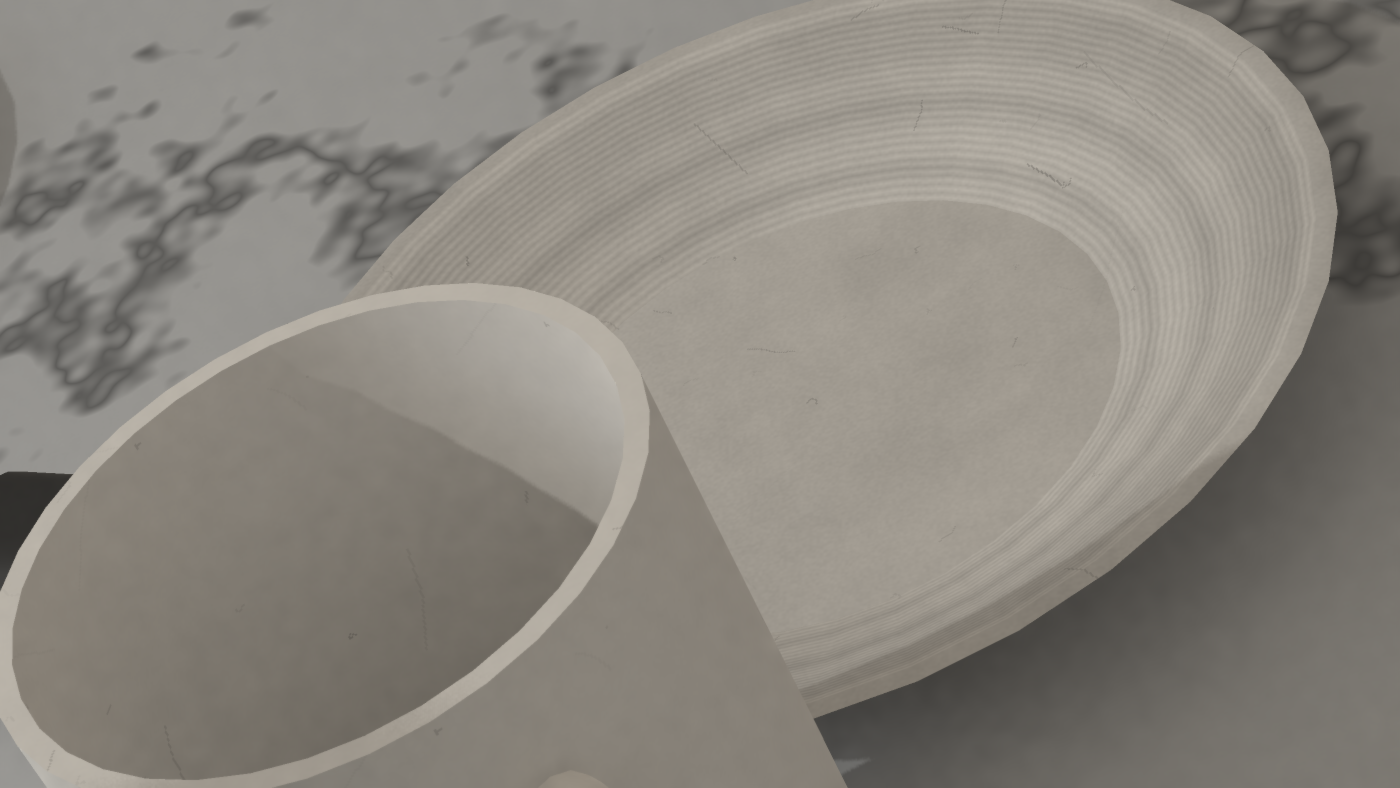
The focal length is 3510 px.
the depth at the plate located at (923, 293)?

Somewhere near 55.9 cm.

How far is the plate located at (923, 293) to pixel (673, 369)?

Best guess: 4.3 cm.

Pixel (812, 777) and pixel (241, 305): which one is nearer to the camera?

Pixel (812, 777) sits closer.

Camera distance of pixel (487, 628)?

Maybe 45.5 cm.

